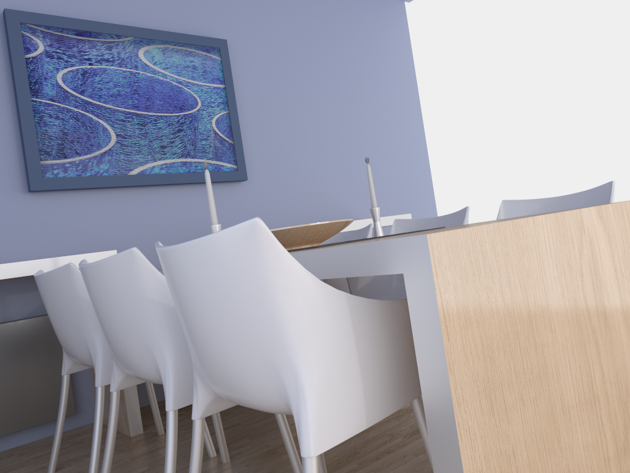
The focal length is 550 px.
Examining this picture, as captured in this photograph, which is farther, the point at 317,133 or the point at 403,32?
the point at 403,32

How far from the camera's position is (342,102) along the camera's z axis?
4.14 m

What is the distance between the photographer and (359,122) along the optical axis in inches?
167

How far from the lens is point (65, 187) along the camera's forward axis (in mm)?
2755

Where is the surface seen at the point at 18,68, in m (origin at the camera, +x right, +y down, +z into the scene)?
(-1.45, -0.83, 2.68)

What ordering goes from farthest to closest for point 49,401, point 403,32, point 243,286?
point 403,32 > point 49,401 > point 243,286

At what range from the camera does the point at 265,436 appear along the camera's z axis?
85.7 inches

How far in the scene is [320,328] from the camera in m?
1.00

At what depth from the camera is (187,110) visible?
3.24m

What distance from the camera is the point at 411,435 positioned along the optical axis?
1.95m

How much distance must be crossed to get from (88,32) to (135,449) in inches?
83.8

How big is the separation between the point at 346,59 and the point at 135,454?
3.17m

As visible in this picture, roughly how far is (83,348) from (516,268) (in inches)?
58.2

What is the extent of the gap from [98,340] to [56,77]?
1.60 meters

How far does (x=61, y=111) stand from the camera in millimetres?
2783

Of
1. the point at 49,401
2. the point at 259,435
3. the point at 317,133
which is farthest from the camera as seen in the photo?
the point at 317,133

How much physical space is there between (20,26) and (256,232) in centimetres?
245

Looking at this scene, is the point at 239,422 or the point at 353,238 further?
the point at 353,238

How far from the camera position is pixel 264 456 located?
1967 millimetres

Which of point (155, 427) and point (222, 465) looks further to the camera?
point (155, 427)

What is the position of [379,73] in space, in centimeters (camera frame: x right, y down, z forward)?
(52, -132, 444)

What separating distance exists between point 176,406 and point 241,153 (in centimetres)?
225

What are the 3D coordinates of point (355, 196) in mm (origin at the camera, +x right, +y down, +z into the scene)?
(305, -300, 4123)
